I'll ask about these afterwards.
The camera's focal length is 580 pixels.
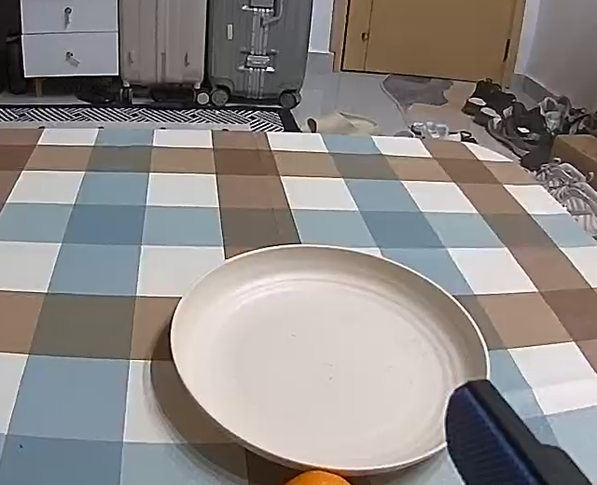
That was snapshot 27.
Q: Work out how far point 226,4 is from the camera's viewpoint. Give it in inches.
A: 69.7 in
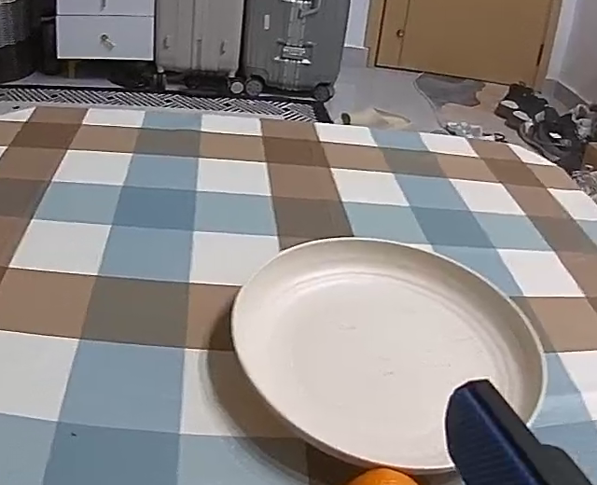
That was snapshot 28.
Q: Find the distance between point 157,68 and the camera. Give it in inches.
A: 74.3 in
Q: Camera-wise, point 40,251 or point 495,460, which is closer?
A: point 495,460
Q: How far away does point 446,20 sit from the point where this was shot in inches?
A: 94.1 in
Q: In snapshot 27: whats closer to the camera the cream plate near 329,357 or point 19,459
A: point 19,459
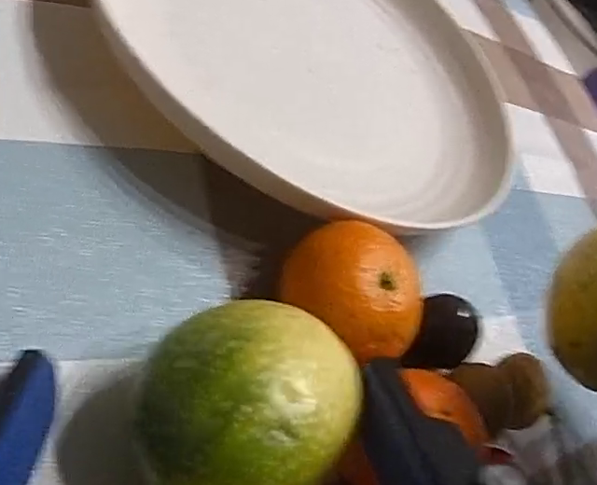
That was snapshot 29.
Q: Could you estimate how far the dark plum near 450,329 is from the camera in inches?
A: 6.8 in
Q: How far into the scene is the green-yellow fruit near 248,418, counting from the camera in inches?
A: 3.8 in
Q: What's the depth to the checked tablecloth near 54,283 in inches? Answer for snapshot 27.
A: 15.4 in
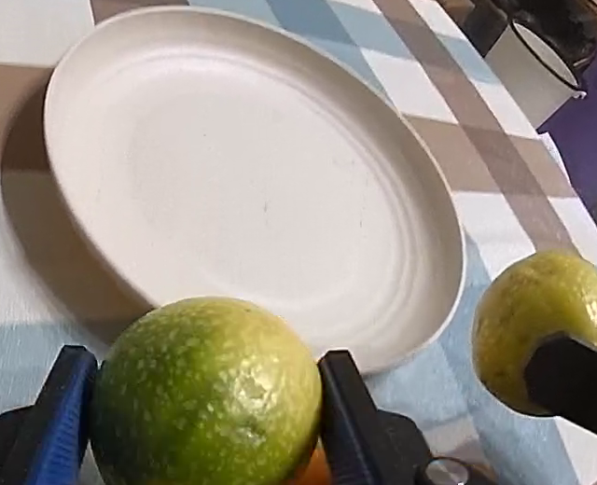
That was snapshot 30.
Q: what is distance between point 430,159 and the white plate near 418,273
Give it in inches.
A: 2.6 in
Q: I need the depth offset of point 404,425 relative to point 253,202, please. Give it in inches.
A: -5.8 in
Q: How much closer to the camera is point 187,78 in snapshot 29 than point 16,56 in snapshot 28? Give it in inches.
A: 63.2 in
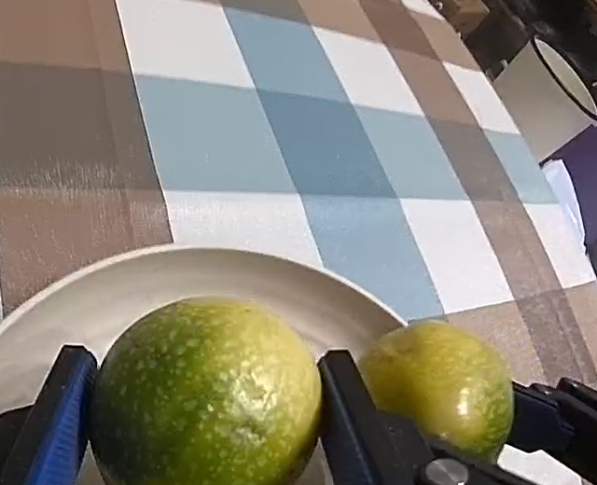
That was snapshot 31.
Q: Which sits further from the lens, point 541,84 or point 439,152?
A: point 541,84
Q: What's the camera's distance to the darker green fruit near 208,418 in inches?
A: 3.7 in
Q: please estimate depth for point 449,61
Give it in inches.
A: 16.9 in
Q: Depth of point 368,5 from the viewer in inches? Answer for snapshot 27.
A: 92.9 in
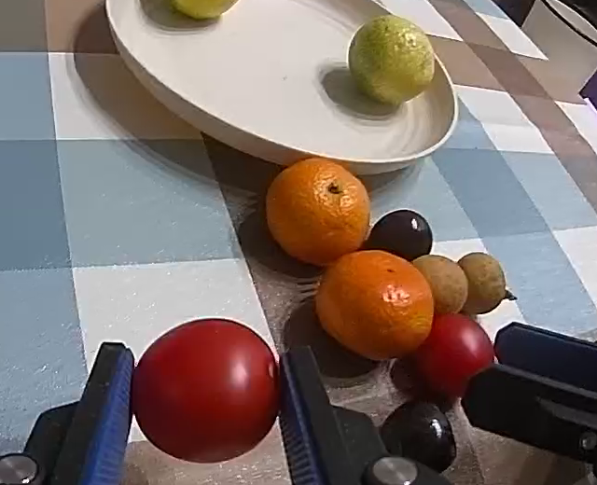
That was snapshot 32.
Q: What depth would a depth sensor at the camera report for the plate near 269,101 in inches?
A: 11.1 in
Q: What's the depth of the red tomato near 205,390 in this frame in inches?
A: 4.3 in
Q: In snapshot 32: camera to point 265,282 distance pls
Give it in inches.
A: 8.5 in
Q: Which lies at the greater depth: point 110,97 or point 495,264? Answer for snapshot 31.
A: point 495,264
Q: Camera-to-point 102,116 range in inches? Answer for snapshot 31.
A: 8.6 in
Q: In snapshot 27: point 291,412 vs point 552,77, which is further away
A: point 552,77
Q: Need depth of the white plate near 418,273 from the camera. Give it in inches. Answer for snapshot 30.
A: 10.5 in
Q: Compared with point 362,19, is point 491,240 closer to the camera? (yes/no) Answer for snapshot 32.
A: yes
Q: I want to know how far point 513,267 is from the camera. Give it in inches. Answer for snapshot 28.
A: 18.6 in
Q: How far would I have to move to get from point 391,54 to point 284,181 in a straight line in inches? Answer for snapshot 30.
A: 8.2 in
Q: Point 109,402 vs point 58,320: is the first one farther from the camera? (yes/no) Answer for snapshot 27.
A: no
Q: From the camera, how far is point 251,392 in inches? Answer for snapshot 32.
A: 4.4 in
